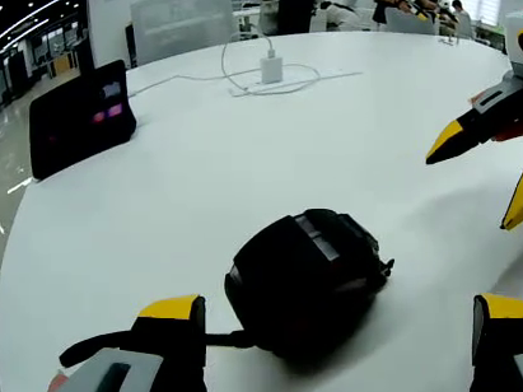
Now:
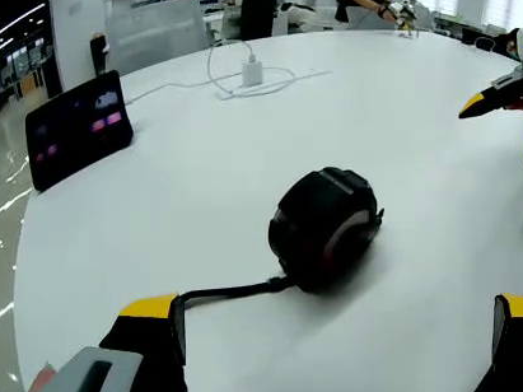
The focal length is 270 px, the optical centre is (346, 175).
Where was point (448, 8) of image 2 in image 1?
[489, 17]
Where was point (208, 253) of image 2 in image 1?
[175, 283]
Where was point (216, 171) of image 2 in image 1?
[207, 181]
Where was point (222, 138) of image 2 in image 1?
[223, 141]
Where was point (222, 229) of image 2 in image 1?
[196, 256]
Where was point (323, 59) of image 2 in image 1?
[355, 59]
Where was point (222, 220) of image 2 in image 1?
[198, 245]
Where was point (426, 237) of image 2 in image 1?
[445, 297]
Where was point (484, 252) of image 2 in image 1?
hidden
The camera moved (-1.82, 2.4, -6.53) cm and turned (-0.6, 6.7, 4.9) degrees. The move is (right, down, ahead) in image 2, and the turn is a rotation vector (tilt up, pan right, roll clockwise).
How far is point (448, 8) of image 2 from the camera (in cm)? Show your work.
Match in image 1: (489, 17)
Lens distortion: too large to triangulate
Depth by eye ~ 445.2 cm
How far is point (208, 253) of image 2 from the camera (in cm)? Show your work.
Match in image 1: (175, 283)
Lens distortion: too large to triangulate
Depth by eye ~ 22.1 cm
